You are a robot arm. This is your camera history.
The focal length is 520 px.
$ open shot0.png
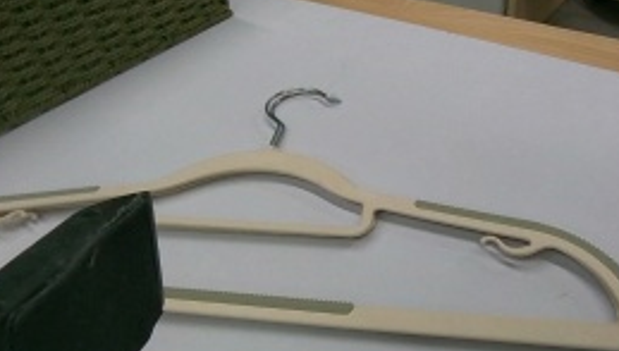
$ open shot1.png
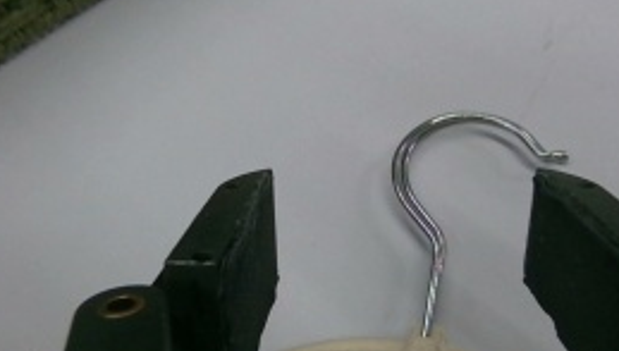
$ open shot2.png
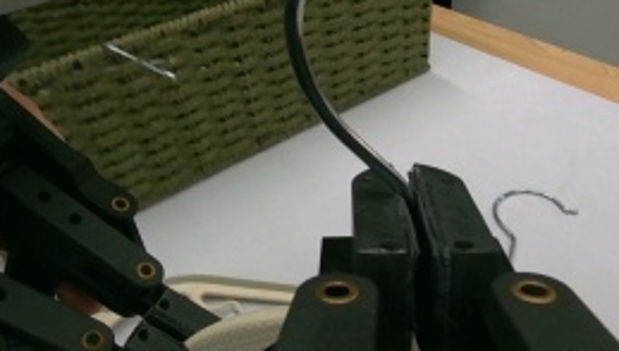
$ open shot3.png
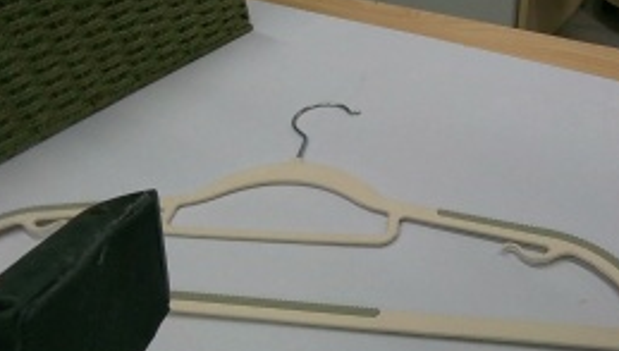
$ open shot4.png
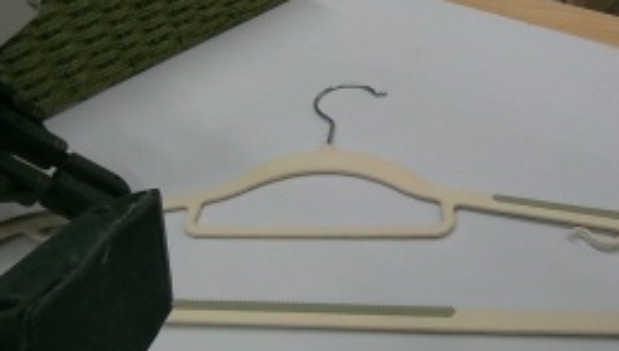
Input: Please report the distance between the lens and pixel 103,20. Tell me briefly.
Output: About 0.41 meters from the camera.
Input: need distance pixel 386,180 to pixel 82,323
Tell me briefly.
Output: Looks like 0.25 meters.
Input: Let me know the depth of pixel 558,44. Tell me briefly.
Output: It's 0.40 meters away.
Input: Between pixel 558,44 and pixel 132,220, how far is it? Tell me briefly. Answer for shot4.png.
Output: approx 0.41 meters
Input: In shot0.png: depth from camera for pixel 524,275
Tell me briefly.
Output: That's 0.25 meters.
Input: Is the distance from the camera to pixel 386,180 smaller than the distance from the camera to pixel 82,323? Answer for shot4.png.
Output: Nope
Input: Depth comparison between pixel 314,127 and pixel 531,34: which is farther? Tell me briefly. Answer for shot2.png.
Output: Pixel 531,34 is further away.
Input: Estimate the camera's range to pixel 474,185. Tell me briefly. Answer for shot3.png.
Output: That's 0.32 meters.
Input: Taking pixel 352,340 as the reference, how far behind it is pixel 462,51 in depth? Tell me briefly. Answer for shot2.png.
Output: Just about 0.45 meters.
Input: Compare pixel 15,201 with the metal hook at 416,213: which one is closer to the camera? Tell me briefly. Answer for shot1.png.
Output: The metal hook at 416,213, I think.
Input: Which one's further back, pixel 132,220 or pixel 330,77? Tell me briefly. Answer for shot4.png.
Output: Pixel 330,77 is the farther one.
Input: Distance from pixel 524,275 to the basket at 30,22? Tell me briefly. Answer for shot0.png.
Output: Somewhere around 0.40 meters.
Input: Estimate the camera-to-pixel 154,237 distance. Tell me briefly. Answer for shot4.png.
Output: The depth is 0.09 meters.
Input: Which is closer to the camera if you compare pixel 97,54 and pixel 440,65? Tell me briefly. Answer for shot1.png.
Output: Pixel 440,65 is nearer the lens.
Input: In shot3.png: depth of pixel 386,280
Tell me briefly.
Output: That's 0.28 meters.
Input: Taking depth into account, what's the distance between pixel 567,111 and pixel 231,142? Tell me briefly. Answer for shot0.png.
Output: The distance is about 0.24 meters.
